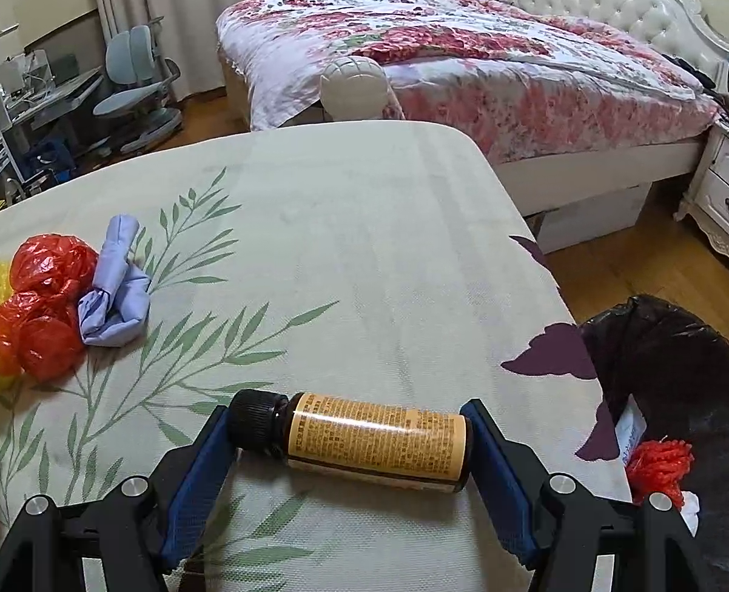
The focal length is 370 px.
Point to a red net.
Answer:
(657, 461)

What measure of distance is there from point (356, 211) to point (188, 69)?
2728 mm

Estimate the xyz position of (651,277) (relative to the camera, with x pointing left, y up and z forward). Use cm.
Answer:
(-100.2, 8.2, 101.5)

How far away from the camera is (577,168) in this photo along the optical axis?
764 millimetres

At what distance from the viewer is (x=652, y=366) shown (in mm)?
245

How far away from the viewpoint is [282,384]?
0.411 feet

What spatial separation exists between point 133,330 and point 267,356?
0.198 feet

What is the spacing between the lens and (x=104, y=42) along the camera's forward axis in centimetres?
160.0

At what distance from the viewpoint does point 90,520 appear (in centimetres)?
5.6

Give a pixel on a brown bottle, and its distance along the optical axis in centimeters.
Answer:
(373,443), 9.6 centimeters

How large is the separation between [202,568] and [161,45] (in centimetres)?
269.6

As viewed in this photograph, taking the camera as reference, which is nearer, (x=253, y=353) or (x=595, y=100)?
(x=253, y=353)

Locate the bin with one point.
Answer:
(717, 357)

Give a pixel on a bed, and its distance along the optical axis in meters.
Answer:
[463,60], 0.511 meters

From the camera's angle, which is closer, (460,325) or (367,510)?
(367,510)

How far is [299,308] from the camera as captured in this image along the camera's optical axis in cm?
14.8

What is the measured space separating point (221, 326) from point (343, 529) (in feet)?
0.298

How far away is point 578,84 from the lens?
1.932ft

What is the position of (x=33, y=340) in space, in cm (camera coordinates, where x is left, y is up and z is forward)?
(13.9, -1.6, 11.0)

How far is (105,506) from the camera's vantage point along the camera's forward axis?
0.056m

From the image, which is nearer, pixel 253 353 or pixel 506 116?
pixel 253 353
